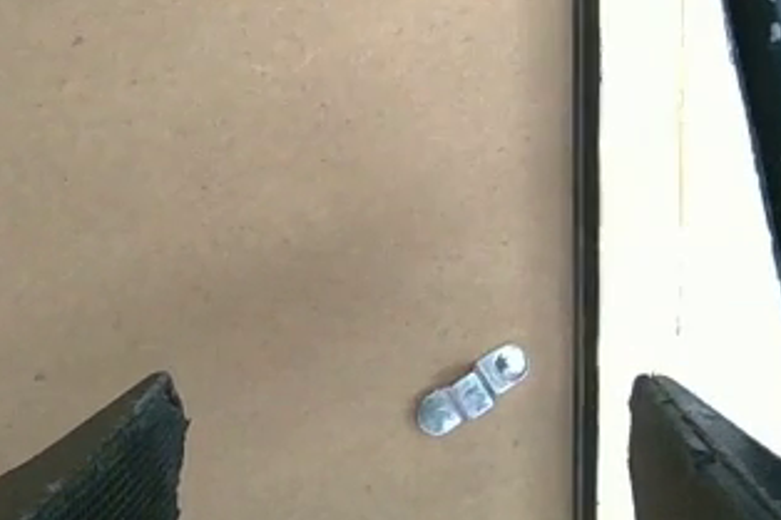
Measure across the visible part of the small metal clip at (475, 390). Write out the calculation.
Physical size ≈ 2.4 cm
Edge pixels: (420, 428), (525, 357)
Size in the image = sqrt((525 - 420)^2 + (428 - 357)^2) = 127 px
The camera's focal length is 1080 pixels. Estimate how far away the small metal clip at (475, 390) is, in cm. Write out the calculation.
Distance from the camera = focal length * physical size / size in the image = 1080 * 2.4 / 127 = 20.4 cm
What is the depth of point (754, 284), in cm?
21.0
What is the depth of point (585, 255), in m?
0.199
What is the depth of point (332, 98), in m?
0.185
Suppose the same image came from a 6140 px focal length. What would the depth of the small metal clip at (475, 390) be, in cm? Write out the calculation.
Distance from the camera = focal length * physical size / size in the image = 6140 * 2.4 / 127 = 116.0 cm
